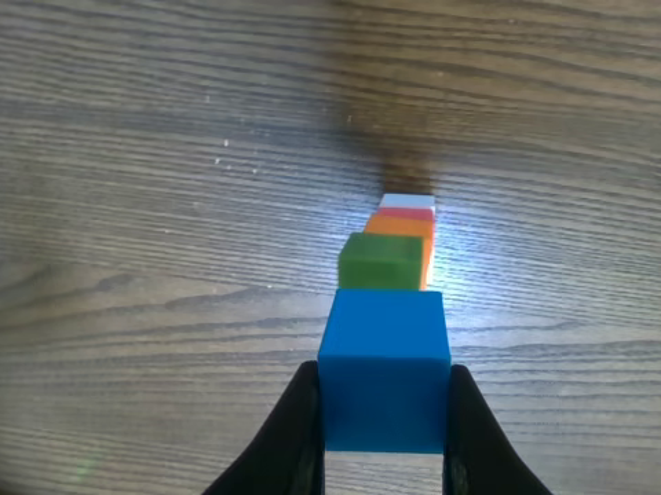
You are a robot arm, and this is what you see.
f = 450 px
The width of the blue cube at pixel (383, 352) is 0.024 metres.
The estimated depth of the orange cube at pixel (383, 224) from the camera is 0.171 metres.
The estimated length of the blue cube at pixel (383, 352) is 0.034 metres.
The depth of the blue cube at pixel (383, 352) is 0.085 metres.
